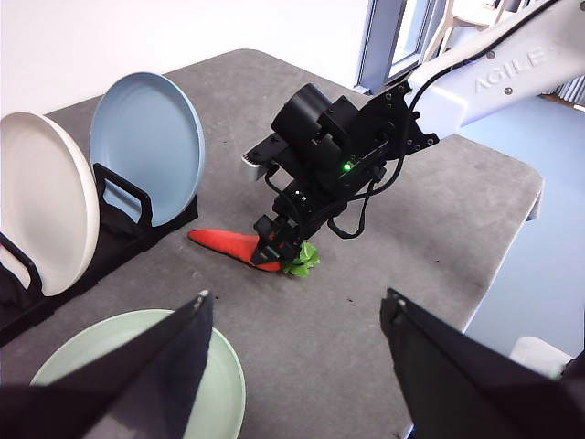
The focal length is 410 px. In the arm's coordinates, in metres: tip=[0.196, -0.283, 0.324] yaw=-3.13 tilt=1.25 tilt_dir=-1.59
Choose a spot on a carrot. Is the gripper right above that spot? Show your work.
Carrot: pixel (225, 245)
Spot straight below the gripper: below the picture
Gap right in the picture ≈ -0.071 m
Gap up in the picture ≈ 0.312 m
Picture right, in the arm's axes = (cos(yaw), sin(yaw)) = (cos(-3.13), sin(-3.13)) = (-1.000, -0.012)
Picture up, in the arm's axes = (-sin(yaw), cos(yaw)) = (0.012, -1.000)
Move = gap right × picture right + gap up × picture up = -0.071 × (-1.000, -0.012) + 0.312 × (0.012, -1.000) = (0.075, -0.311) m
New position = tip + move = (0.196, -0.283) + (0.075, -0.311) = (0.271, -0.594) m
Length of the move = √(0.075² + (-0.311)²) = 0.320 m
Lined up (within 0.02 m)? 0.320 ≥ 0.02, so no
